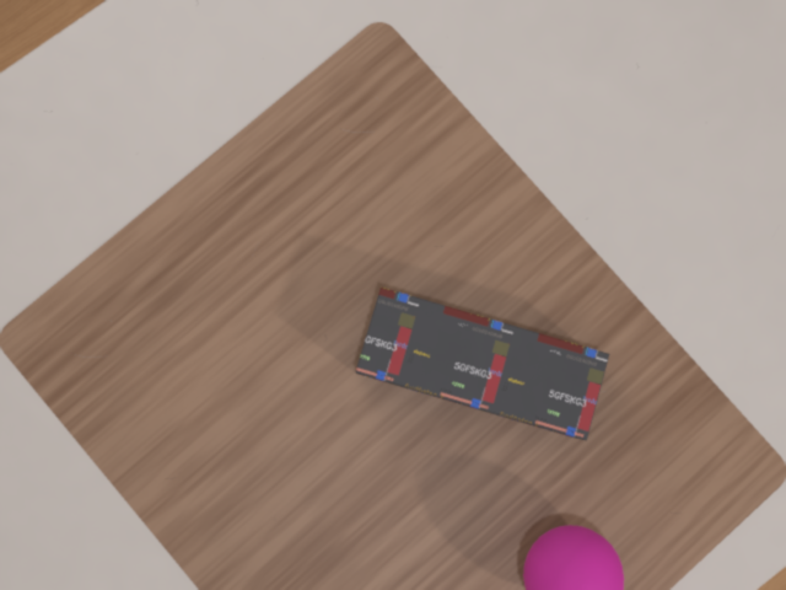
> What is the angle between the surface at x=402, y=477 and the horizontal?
About 0°
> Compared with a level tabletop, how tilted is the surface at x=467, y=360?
About 0°
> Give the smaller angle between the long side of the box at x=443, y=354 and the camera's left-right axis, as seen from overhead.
About 16°
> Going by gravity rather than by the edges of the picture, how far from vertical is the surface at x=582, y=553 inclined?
About 54°
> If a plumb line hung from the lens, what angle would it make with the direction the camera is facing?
About 7°
